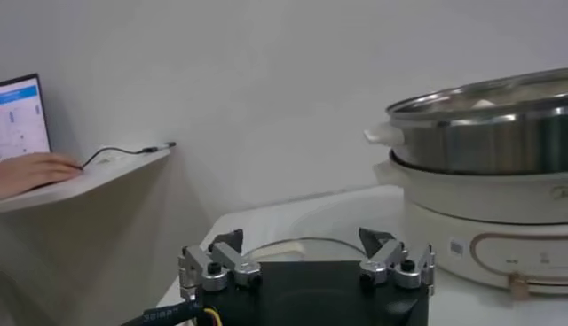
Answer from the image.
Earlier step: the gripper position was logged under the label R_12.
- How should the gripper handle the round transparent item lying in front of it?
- Grip it gently and lift it slowly, since it looks like glass and could break.
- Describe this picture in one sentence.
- A robot gripper faces a white surface holding a cream-coloured electric cooker with a metal pot on top, while a person's hand rests by a laptop on a shelf to the left.
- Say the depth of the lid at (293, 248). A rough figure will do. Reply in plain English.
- About 53 centimeters.
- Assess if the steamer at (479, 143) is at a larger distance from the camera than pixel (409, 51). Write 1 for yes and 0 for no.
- 0
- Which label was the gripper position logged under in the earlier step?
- It was logged under the label R_12.
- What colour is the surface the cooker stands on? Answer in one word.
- White
